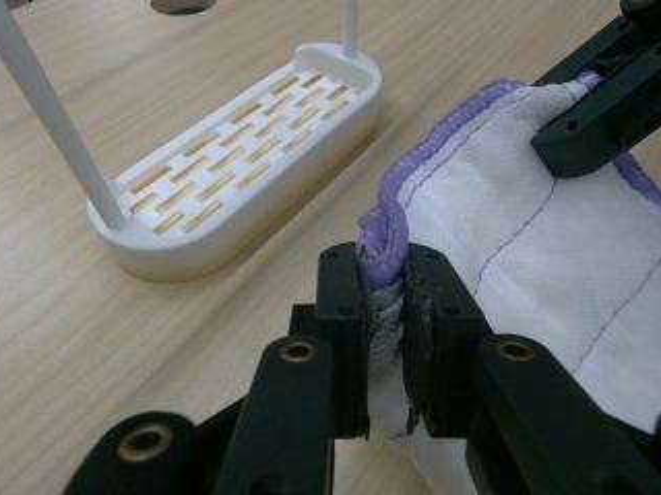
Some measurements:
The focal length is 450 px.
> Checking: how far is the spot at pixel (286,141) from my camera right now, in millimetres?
approximately 228 mm
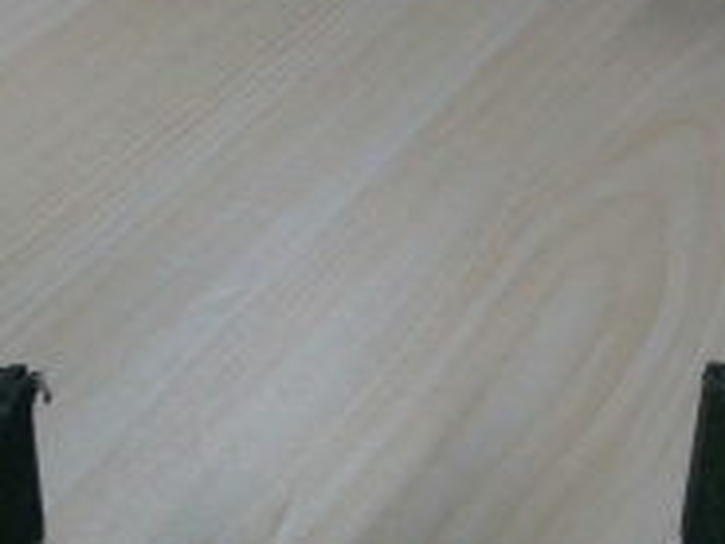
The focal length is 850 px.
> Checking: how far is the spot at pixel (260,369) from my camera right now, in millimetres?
approximately 143 mm
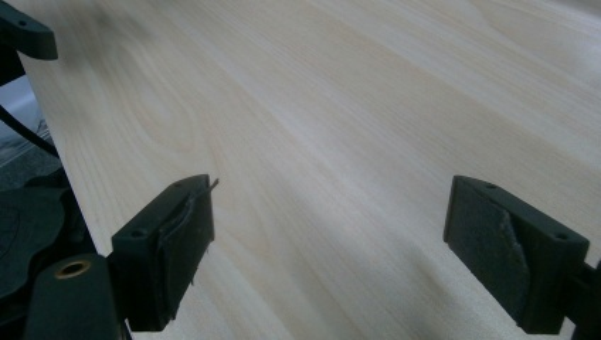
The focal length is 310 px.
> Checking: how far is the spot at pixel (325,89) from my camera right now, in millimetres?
approximately 174 mm
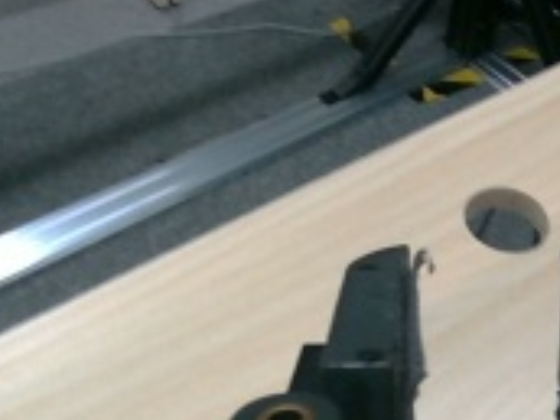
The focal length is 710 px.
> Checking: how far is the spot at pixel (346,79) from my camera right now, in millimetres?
approximately 1433 mm
